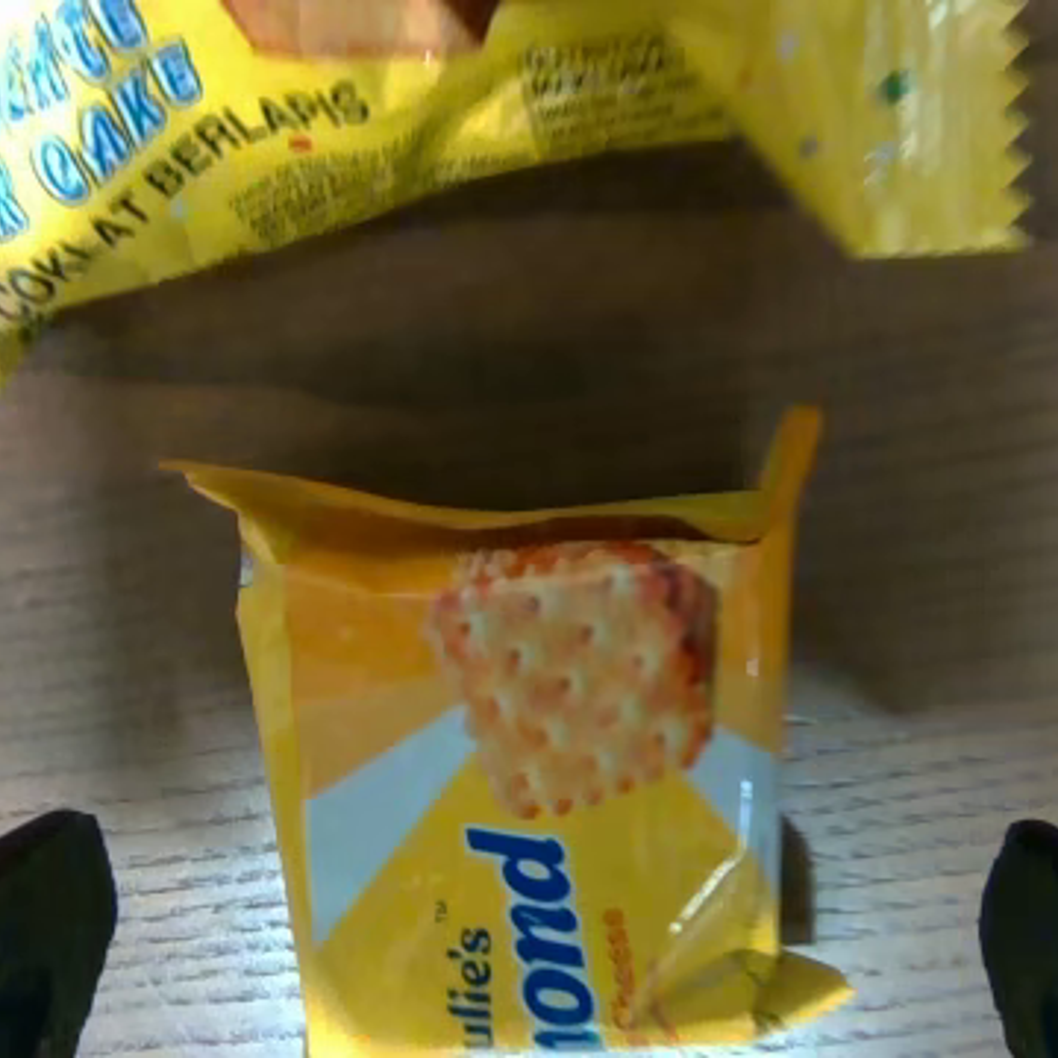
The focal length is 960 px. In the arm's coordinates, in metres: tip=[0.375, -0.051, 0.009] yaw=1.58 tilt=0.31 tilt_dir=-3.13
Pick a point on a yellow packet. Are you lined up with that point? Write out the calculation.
Yellow packet: pixel (518, 662)
Spot straight below the gripper: (530, 867)
Gap right in the image ~ -0.001 m
Gap up in the image ~ 0.022 m
Image right, in the arm's axes = (cos(yaw), sin(yaw)) = (cos(1.58), sin(1.58)) = (-0.009, 1.000)
Image up, in the arm's axes = (-sin(yaw), cos(yaw)) = (-1.000, -0.009)
Move = gap right * image right + gap up * image up = -0.001 * (-0.009, 1.000) + 0.022 * (-1.000, -0.009) = (-0.022, -0.001) m
New position = tip + move = (0.375, -0.051) + (-0.022, -0.001) = (0.353, -0.052) m
Length of the move = sqrt((-0.022)**2 + (-0.001)**2) = 0.022 m
Lined up (within 0.02 m)? 0.022 >= 0.02, so no
